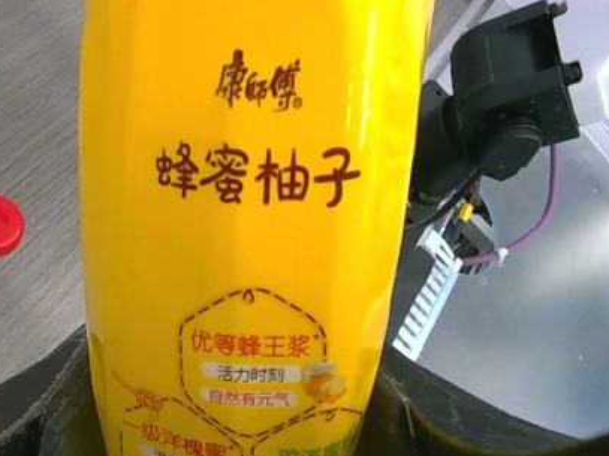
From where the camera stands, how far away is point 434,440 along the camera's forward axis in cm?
7.0

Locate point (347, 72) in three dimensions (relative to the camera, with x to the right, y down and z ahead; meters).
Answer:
(0.005, -0.019, 0.072)

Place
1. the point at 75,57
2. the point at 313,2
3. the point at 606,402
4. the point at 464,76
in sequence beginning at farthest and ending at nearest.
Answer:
the point at 606,402 > the point at 464,76 > the point at 75,57 > the point at 313,2

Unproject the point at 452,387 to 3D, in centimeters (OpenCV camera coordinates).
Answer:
(2.3, 2.5, 9.3)

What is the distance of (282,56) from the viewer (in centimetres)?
7.0

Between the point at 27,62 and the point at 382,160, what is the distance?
32.6 cm

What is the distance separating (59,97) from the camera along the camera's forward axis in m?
0.341

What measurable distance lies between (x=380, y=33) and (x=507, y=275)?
478 millimetres

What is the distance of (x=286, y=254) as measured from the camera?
0.077 meters

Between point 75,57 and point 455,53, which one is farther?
point 455,53

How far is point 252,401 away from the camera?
8.3cm

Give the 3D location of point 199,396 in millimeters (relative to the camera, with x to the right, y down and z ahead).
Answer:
(-15, 24, 83)

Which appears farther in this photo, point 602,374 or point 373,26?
point 602,374

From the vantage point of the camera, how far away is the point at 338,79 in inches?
2.84

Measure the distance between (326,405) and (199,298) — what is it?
25 millimetres

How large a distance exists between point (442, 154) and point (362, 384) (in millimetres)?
359

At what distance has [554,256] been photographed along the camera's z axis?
56.5 cm

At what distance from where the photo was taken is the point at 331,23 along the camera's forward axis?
2.75 inches

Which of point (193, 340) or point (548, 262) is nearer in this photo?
point (193, 340)

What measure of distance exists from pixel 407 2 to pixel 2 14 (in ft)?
1.126

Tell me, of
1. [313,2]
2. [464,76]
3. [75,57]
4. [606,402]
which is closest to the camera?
[313,2]

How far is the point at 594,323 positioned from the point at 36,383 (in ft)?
1.866

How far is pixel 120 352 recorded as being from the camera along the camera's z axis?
0.085 m
